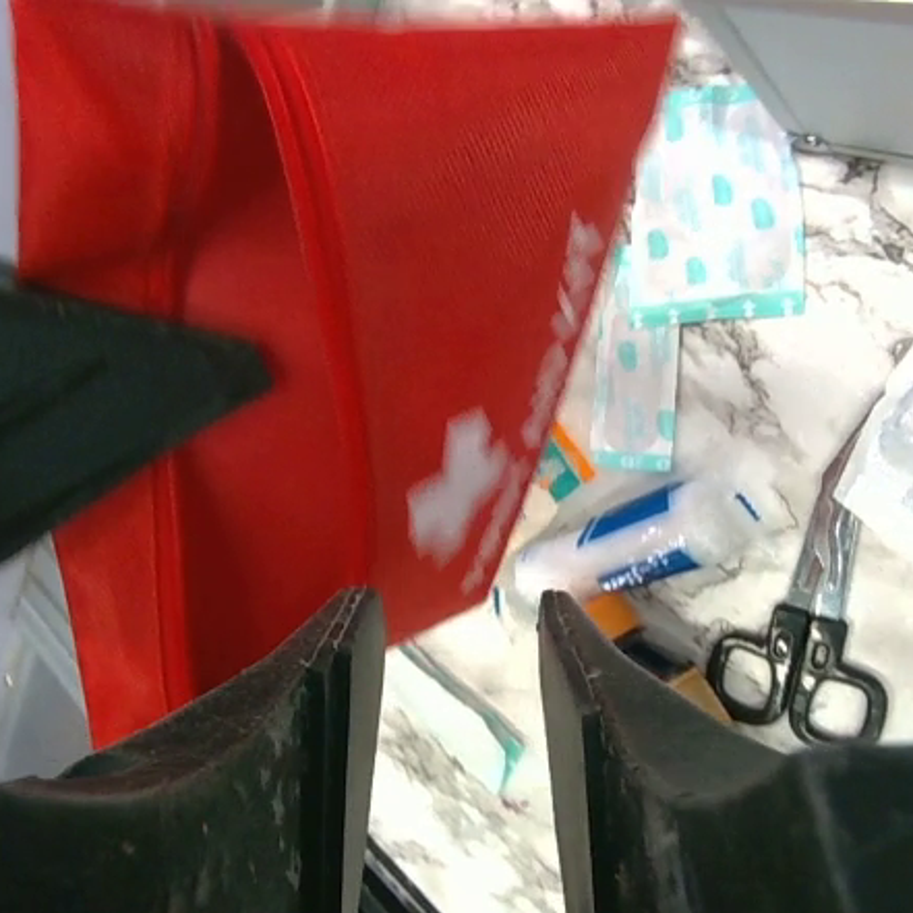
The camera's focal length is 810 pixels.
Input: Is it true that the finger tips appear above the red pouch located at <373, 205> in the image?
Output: no
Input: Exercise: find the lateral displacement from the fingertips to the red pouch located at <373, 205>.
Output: left: 0.014 m
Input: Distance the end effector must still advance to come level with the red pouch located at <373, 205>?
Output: 0.052 m
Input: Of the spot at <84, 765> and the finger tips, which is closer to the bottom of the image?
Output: the spot at <84, 765>
